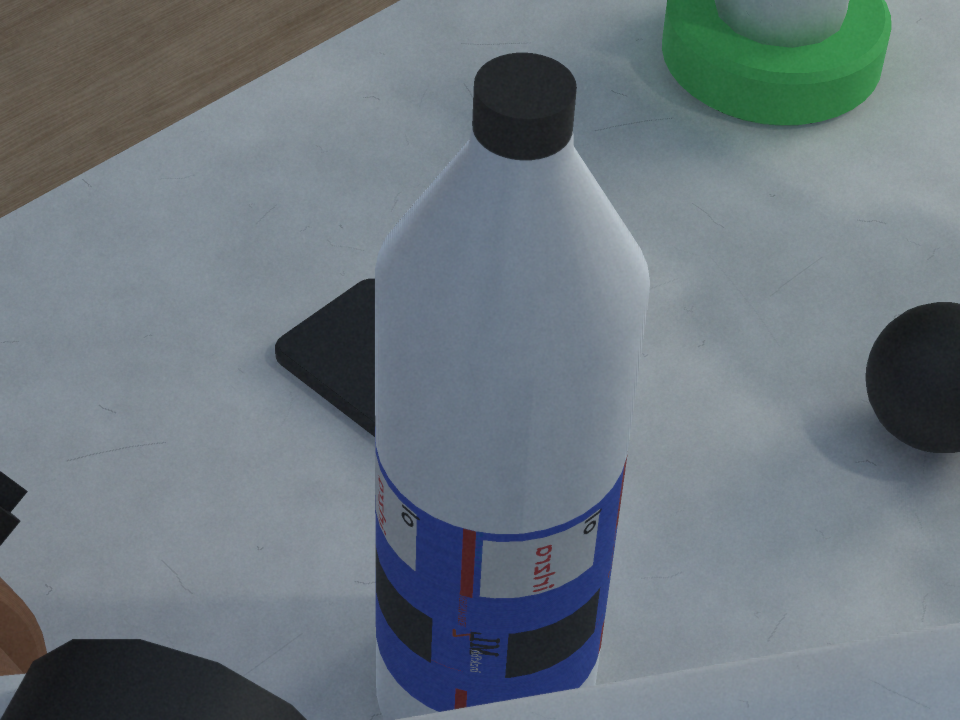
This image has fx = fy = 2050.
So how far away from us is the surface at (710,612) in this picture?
Maybe 853 mm.
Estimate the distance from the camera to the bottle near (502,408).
The bottle near (502,408) sits about 635 mm away.
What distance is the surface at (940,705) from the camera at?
Approximately 441 mm.
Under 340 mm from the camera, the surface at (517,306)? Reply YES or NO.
NO.
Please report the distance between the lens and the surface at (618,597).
Somewhere near 857 mm.
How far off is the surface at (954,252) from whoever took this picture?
Roughly 1005 mm.
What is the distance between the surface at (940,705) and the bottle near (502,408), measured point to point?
Best guess: 223 mm.
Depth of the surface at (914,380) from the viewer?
It's about 874 mm away.
